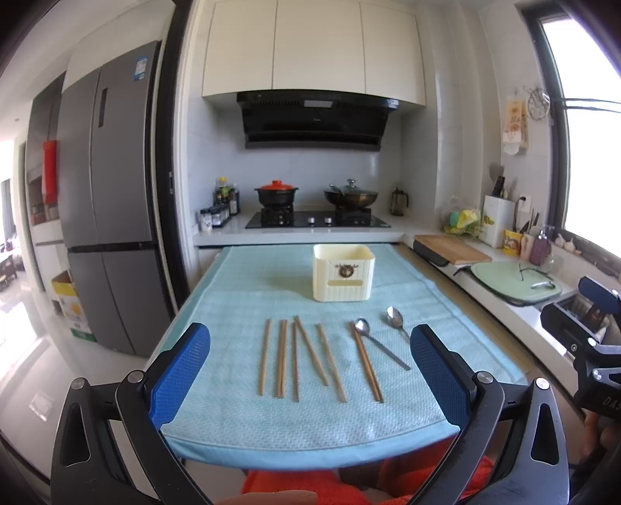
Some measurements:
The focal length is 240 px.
Operator: Is it the wooden chopstick near (x=313, y=356) or the red-lidded pot that's closer to the camera?
Robot: the wooden chopstick
Operator: Ignore everything else; how wide is the red-lidded pot?
Robot: 8.0 in
Operator: The metal spoon near (x=363, y=328) to the wooden chopstick near (x=313, y=356), how far?
Robot: 5.4 in
Operator: From where this photo was taken, how far away is the metal spoon near (x=363, y=328)?
Robot: 20.4 in
